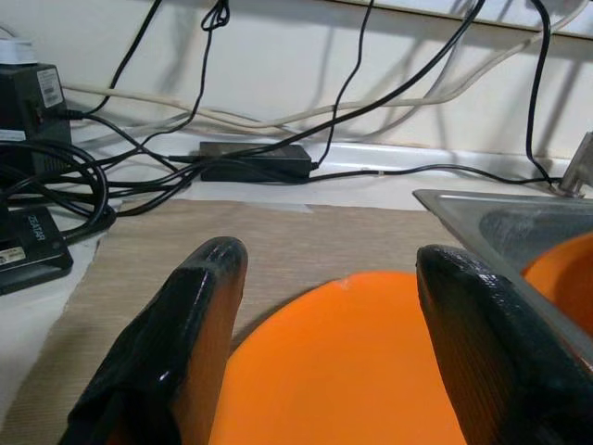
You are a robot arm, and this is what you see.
camera range to the spot at pixel (476, 158) = 56.6cm
the spot at pixel (8, 53) depth from viewpoint = 34.3cm
range to the spot at pixel (40, 398) = 18.6cm
greater camera distance (the spot at pixel (315, 307), the spot at pixel (120, 351)) = the spot at pixel (315, 307)
the spot at pixel (192, 274) camera depth = 7.6cm
the spot at pixel (460, 396) z-depth = 7.8cm
measured distance the spot at pixel (476, 158) to the spot at pixel (315, 307) = 43.8cm
